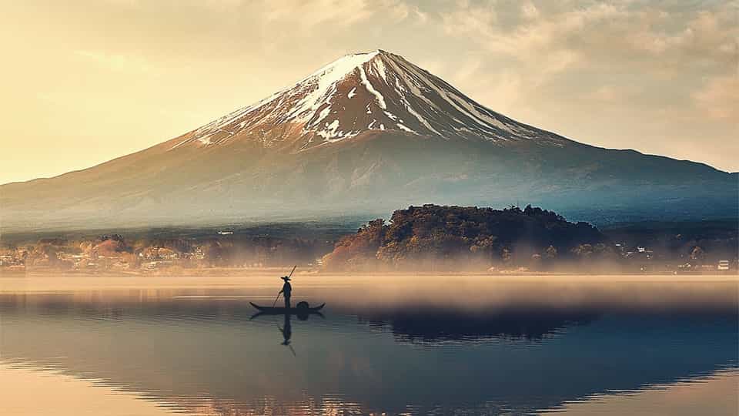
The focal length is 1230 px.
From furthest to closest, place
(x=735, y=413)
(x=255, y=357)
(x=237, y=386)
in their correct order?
(x=255, y=357) > (x=237, y=386) > (x=735, y=413)

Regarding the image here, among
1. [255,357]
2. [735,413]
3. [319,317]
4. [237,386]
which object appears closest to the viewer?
[735,413]

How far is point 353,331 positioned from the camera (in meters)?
67.0

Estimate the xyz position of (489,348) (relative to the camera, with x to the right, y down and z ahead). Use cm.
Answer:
(549, 644, 5647)

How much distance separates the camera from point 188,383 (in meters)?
44.7

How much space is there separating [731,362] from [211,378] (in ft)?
69.6

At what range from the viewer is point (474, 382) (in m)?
43.8

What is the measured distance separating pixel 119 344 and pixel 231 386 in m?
17.4

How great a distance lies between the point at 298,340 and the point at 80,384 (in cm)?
1992

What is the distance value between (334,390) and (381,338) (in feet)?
65.6

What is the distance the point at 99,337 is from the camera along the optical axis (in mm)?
63250

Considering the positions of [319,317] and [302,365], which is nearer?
[302,365]

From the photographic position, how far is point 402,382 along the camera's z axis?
4422 centimetres

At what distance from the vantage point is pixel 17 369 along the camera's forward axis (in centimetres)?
4872

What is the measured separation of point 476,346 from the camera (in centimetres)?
5762

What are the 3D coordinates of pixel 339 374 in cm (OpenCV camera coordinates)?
(-113, 635, 4712)

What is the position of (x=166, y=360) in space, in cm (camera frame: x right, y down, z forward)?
(-862, 646, 5234)

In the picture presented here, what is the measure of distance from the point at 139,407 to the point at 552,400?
518 inches

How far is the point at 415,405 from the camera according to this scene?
38.6 meters

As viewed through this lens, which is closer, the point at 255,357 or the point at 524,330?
the point at 255,357

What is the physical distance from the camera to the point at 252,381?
148 ft

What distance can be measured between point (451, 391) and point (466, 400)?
2063 mm

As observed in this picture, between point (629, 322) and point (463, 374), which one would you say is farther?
point (629, 322)
